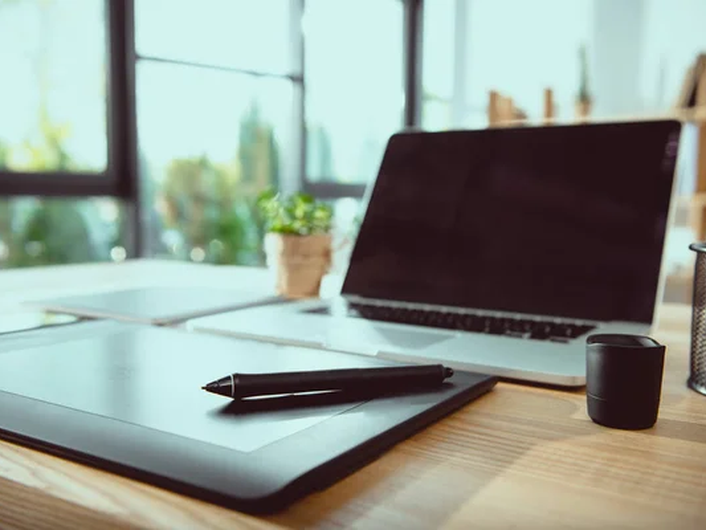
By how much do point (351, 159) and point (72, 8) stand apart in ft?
5.91

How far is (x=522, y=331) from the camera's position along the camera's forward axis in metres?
0.80

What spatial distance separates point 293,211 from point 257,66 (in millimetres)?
2044

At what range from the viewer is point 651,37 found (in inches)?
136

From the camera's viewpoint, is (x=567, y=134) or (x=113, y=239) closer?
(x=567, y=134)

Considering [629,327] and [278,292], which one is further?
[278,292]

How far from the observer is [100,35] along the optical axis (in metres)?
2.21

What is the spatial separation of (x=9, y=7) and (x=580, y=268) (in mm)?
1907

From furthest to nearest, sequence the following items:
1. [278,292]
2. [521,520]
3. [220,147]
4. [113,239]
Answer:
[220,147] → [113,239] → [278,292] → [521,520]

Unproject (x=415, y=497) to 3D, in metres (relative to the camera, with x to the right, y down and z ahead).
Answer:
(0.04, 0.13, 0.40)

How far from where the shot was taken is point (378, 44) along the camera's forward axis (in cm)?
396

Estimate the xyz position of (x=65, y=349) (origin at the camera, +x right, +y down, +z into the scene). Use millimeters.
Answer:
(-290, 85, 692)

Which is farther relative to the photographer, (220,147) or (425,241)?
(220,147)

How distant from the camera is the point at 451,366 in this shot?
67 cm

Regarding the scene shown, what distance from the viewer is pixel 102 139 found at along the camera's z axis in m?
2.18

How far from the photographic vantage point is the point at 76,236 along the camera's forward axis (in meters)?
2.28

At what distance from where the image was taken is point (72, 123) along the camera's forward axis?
2.12 m

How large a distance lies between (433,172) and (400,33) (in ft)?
10.9

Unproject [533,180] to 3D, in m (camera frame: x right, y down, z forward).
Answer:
(0.26, -0.12, 0.99)

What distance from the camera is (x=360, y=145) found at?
380 centimetres

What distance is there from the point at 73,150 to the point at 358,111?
1.97 m

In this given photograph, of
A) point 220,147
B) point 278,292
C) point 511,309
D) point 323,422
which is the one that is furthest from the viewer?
point 220,147

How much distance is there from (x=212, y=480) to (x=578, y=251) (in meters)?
0.68
